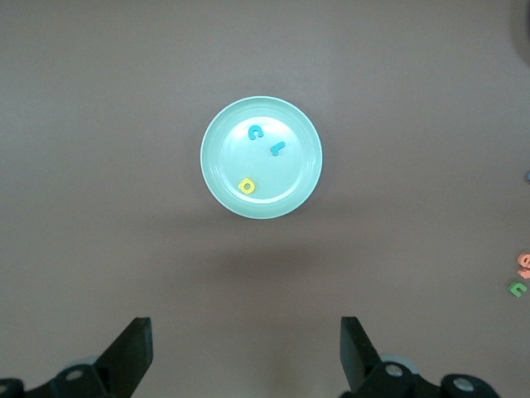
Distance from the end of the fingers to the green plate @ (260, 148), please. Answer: 0.402 metres
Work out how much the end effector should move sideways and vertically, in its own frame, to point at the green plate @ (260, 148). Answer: 0.002 metres left, then 0.119 metres up
